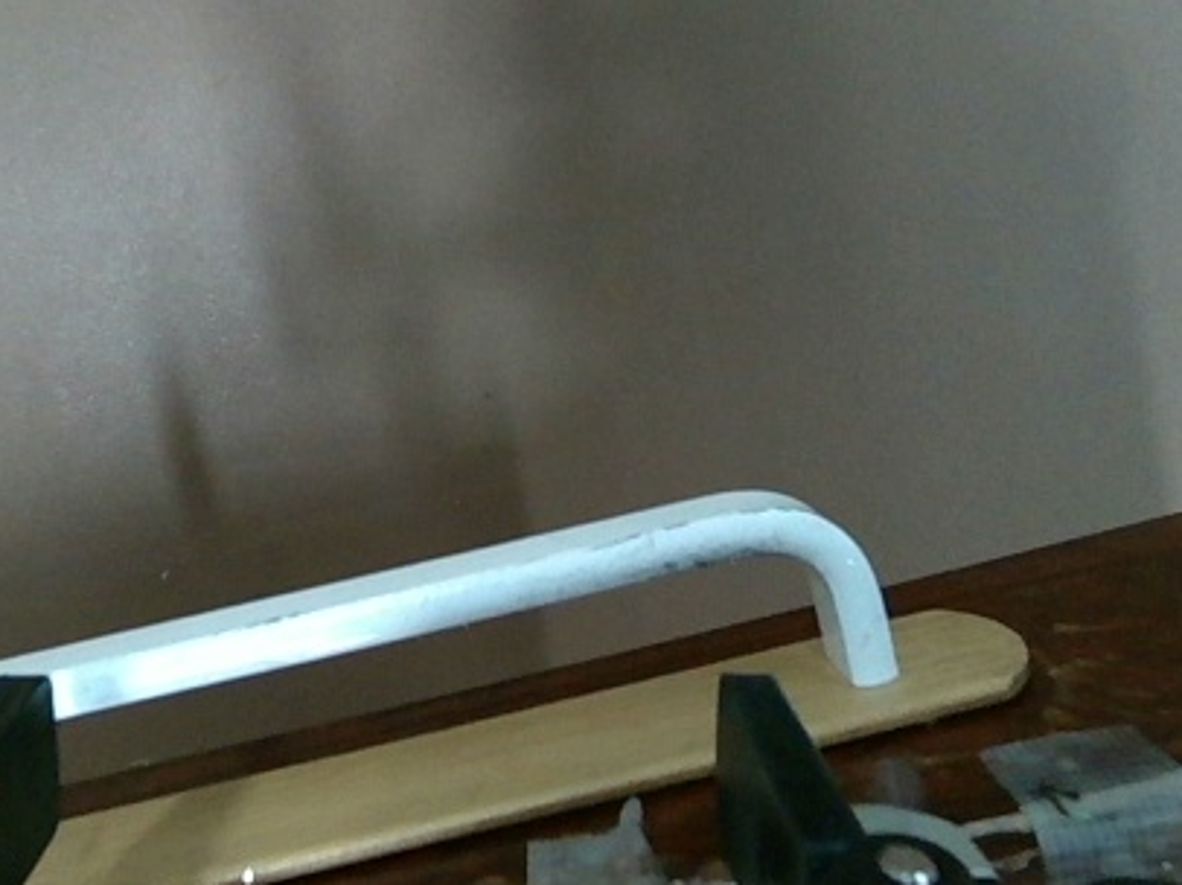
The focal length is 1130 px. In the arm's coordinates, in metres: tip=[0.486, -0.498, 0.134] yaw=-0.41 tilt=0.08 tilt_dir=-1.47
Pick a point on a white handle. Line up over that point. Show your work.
White handle: pixel (190, 653)
Where the gripper would land: (401, 428)
Error right in the picture ≈ -0.028 m
Error up in the picture ≈ 0.010 m (measured in the arm's xy plane; from this camera angle, the point appears below the landing spot)
Picture right, in the arm's axes = (cos(yaw), sin(yaw)) = (cos(-0.41), sin(-0.41)) = (0.917, -0.399)
Picture up, in the arm's axes = (-sin(yaw), cos(yaw)) = (0.399, 0.917)
Move = error right × picture right + error up × picture up = -0.028 × (0.917, -0.399) + 0.010 × (0.399, 0.917) = (-0.022, 0.020) m
New position = tip + move = (0.486, -0.498) + (-0.022, 0.020) = (0.464, -0.478) m
Distance to move = √((-0.022)² + 0.020²) = 0.030 m
Lined up before moving (within 0.02 m)? 0.030 ≥ 0.02, so no
